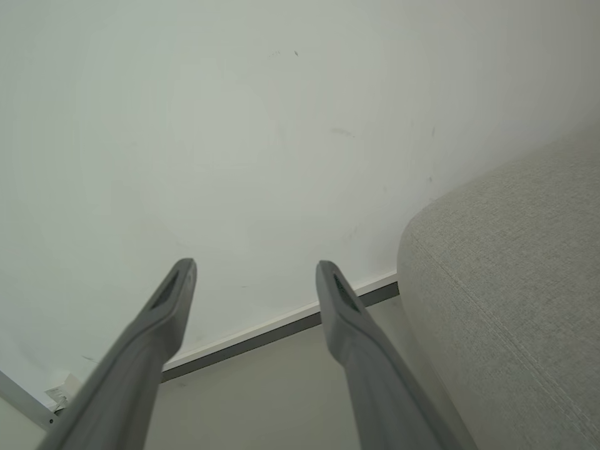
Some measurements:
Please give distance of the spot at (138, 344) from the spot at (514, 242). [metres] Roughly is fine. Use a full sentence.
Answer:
The estimated distance from the spot at (514, 242) to the spot at (138, 344) is 0.33 m.
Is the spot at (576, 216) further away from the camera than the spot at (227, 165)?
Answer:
no
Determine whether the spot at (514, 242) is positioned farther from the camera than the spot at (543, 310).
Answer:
yes
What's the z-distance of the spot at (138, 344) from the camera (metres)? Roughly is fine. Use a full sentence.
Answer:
Looking through the camera, the spot at (138, 344) is about 0.07 m away.
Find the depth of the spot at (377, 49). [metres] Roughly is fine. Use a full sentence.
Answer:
The spot at (377, 49) lies at roughly 0.54 m from the camera.
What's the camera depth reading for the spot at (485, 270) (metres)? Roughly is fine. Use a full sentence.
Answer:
The spot at (485, 270) sits 0.30 m from the camera.
